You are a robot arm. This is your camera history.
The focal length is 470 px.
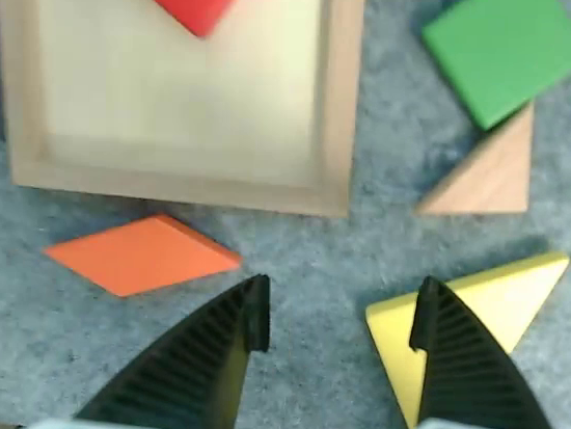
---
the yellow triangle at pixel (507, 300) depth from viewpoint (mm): 154
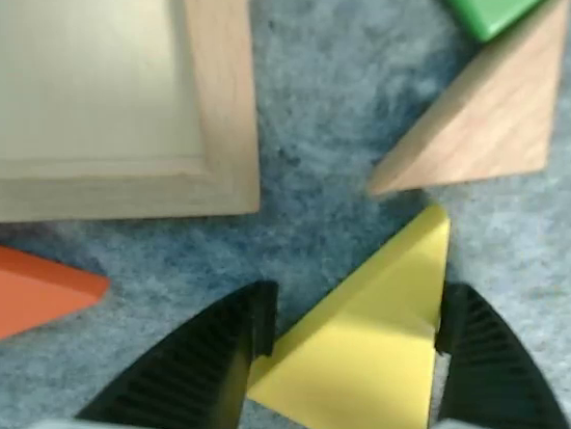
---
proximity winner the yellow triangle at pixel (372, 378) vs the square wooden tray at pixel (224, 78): square wooden tray
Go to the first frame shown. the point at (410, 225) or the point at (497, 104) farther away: point at (410, 225)
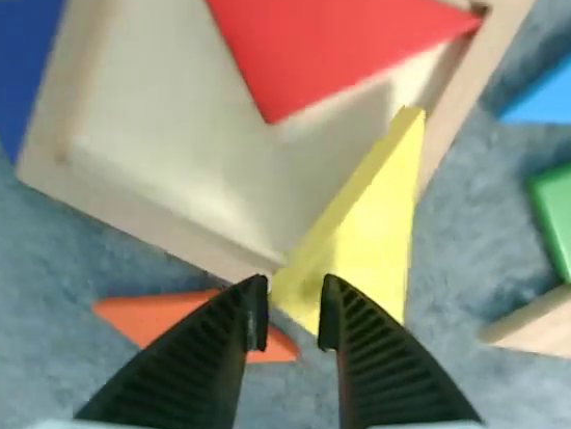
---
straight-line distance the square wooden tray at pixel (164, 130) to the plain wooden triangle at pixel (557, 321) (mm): 143
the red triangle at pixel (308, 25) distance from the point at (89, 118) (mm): 77
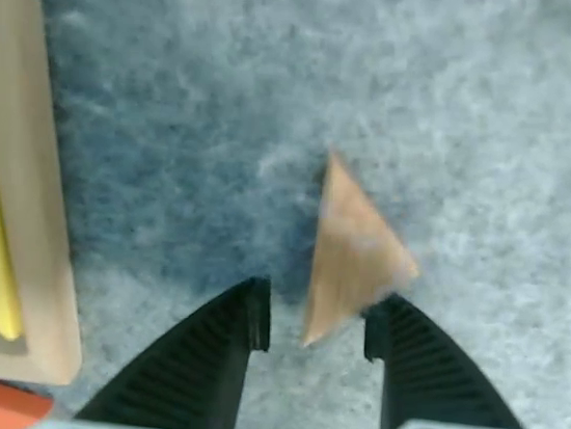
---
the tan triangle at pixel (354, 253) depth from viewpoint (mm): 111
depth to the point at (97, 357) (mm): 131
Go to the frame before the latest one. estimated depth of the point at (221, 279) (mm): 172
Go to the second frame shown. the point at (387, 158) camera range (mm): 96
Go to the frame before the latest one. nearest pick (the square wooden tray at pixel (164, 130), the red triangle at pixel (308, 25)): red triangle
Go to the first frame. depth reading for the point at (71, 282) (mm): 190
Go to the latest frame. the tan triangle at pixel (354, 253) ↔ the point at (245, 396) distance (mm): 56
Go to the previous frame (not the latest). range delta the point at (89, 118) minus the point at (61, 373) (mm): -37
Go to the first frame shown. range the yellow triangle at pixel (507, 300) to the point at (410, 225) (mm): 39
